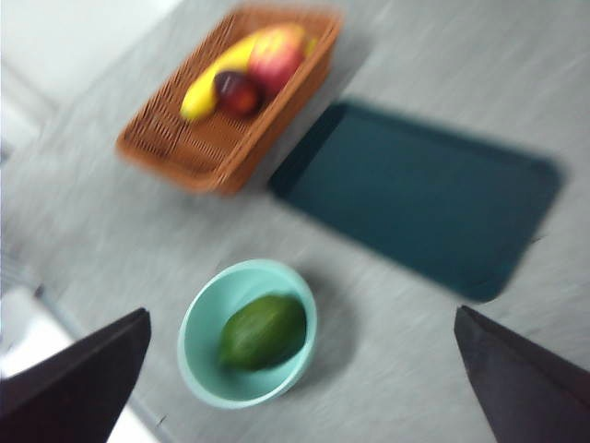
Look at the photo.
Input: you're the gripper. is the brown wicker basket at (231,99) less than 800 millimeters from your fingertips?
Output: Yep.
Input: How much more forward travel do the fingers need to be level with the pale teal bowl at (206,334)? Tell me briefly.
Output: 208 millimeters more.
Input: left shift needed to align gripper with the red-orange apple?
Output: Yep.
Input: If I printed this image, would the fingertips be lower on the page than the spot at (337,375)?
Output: Nope.
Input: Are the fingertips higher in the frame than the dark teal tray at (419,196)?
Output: Nope.
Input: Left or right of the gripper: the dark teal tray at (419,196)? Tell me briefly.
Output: That's right.
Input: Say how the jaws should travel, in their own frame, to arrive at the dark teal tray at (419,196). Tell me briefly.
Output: Move 119 millimeters right, 57 millimeters down and 297 millimeters forward.
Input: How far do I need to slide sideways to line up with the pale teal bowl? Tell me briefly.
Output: Estimate: 86 millimeters left.
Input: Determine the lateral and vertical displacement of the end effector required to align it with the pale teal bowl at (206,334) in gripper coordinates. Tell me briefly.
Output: Shift 86 millimeters left and 159 millimeters down.
